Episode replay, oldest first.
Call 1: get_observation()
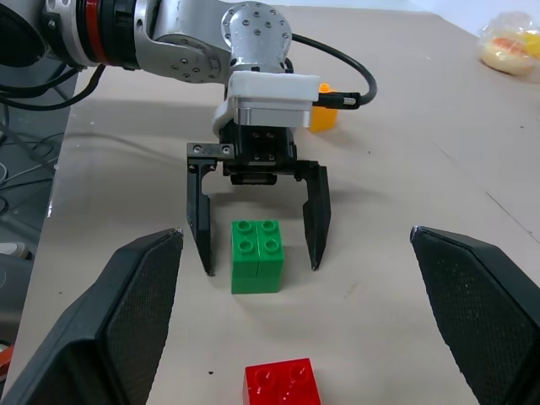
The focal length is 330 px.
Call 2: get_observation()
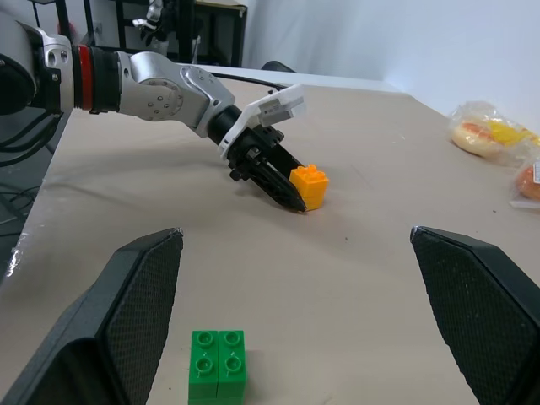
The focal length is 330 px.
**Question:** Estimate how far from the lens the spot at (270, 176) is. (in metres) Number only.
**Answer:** 0.354

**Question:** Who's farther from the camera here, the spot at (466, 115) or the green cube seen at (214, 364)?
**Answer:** spot at (466, 115)

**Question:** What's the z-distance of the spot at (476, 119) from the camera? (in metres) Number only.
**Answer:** 0.630

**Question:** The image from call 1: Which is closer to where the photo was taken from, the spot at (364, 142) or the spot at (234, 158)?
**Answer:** spot at (234, 158)

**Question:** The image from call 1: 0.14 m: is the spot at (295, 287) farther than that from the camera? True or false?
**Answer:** True

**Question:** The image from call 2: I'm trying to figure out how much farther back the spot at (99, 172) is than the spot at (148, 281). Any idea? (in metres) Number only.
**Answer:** 0.282

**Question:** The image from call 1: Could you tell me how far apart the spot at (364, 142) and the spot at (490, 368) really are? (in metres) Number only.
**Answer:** 0.317

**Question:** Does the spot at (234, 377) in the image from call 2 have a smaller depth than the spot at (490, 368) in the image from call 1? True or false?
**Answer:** False

